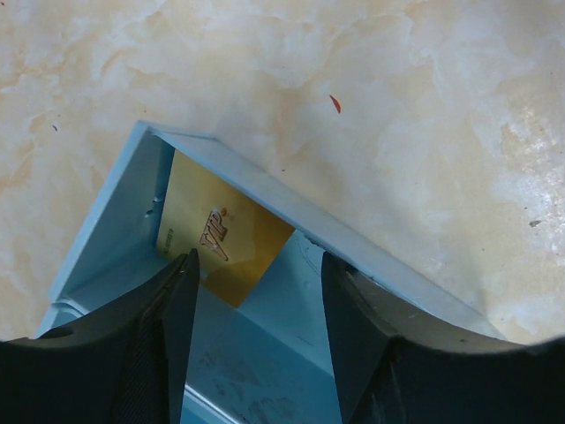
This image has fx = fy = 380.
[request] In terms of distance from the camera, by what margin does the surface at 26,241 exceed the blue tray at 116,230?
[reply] About 7.9 centimeters.
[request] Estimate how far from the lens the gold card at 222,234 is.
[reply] That's 16.2 centimeters.
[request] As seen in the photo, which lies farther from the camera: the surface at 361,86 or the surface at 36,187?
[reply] the surface at 36,187
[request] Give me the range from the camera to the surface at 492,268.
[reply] It's about 18.3 centimeters away.
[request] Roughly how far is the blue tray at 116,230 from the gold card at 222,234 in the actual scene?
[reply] 4.3 centimeters or so.
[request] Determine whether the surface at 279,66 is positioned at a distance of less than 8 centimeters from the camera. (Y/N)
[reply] N.
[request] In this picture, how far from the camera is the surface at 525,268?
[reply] Somewhere near 18.1 centimeters.
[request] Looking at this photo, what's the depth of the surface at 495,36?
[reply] Its depth is about 16.5 centimeters.
